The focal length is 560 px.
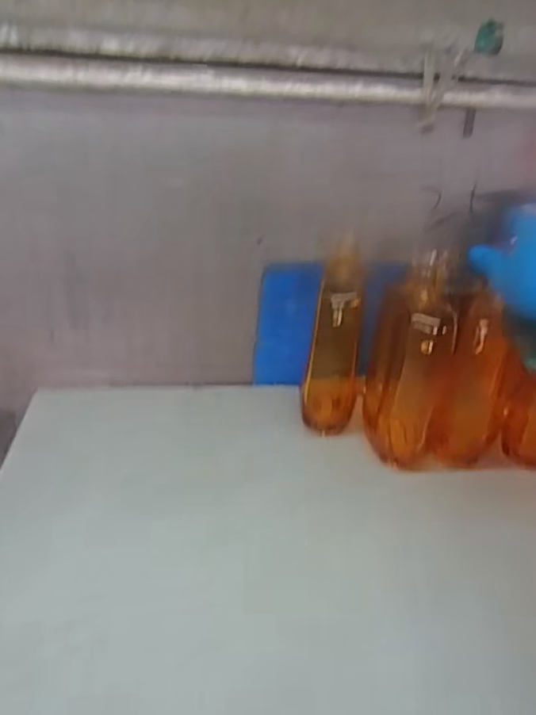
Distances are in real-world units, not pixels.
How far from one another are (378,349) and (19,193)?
0.36m

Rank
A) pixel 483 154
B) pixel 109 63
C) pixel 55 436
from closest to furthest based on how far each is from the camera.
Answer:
pixel 109 63, pixel 55 436, pixel 483 154

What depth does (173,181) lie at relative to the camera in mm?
544

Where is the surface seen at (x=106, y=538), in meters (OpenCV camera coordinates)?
(-0.118, 0.133, 0.414)

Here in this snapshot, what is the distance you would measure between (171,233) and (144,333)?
0.11 meters

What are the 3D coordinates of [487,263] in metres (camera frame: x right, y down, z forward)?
(0.172, -0.074, 0.443)

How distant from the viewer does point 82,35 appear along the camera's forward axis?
457mm

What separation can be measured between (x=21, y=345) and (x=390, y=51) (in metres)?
0.46

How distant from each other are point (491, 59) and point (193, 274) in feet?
1.14

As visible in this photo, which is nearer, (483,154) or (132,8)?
(132,8)

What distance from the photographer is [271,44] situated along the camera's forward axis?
477 mm

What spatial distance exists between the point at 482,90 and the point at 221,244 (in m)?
0.29

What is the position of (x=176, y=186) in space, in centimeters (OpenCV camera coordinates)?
(-8.9, -16.5, 54.7)

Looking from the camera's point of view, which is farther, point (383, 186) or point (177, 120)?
point (383, 186)

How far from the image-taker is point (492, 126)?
0.55 metres

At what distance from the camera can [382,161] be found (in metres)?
0.56

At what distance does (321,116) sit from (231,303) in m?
0.21

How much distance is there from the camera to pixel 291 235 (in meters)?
0.58

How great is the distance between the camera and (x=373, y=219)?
1.922 feet

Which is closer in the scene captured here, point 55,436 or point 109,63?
point 109,63

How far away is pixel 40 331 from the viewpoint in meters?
0.58

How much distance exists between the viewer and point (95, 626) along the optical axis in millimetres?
369

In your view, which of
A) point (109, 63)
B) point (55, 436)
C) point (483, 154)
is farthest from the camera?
point (483, 154)
